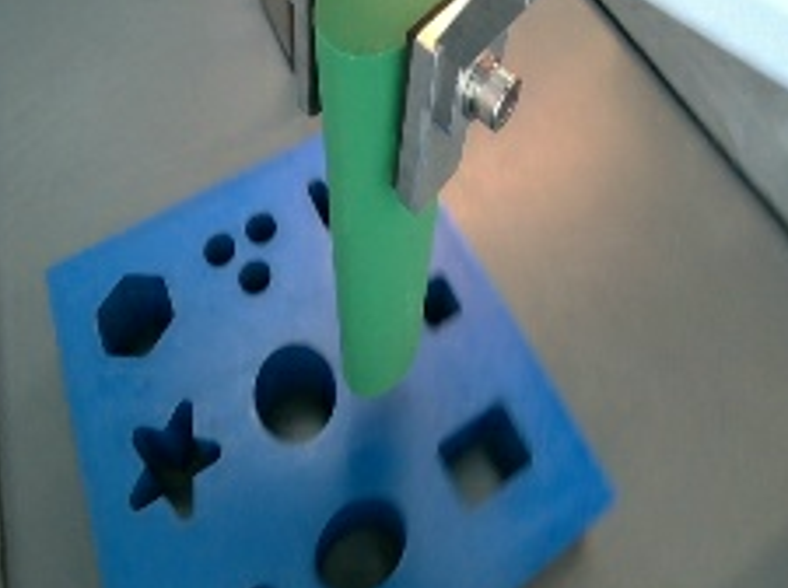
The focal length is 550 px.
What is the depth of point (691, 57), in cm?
44.7
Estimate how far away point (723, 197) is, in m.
0.410
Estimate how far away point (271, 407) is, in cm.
32.3
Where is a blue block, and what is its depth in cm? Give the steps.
Pixel: (243, 498)
Edge pixels: (95, 540), (517, 329)
Apparent span = sqrt((517 - 95)**2 + (540 - 329)**2) = 472 px
Actual span ~ 22.8 cm
Distance from the camera = focal length * actual span / apparent span = 550 * 22.8 / 472 = 26.6 cm
